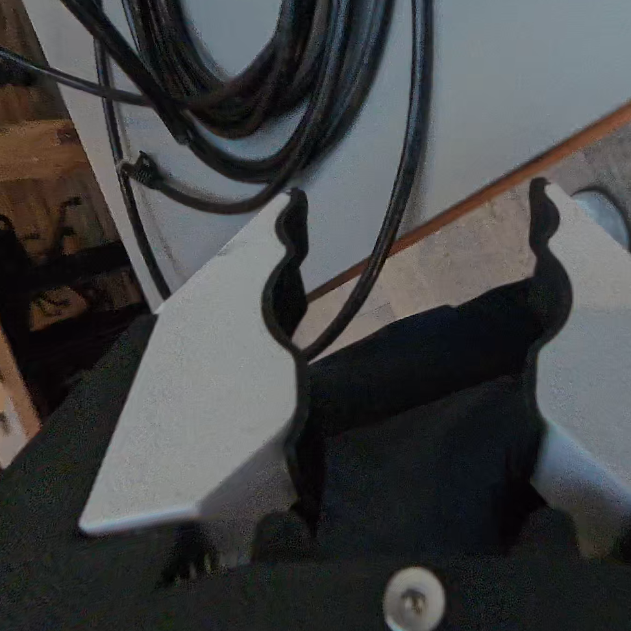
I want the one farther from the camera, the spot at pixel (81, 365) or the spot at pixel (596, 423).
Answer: spot at pixel (81, 365)
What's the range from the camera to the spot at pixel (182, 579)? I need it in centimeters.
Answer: 6.8
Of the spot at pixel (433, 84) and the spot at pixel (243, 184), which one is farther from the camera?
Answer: spot at pixel (243, 184)
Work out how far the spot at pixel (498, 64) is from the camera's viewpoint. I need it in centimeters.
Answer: 13.0
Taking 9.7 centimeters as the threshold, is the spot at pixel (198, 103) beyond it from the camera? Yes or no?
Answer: Yes
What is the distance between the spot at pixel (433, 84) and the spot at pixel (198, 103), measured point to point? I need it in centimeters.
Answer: 11.6
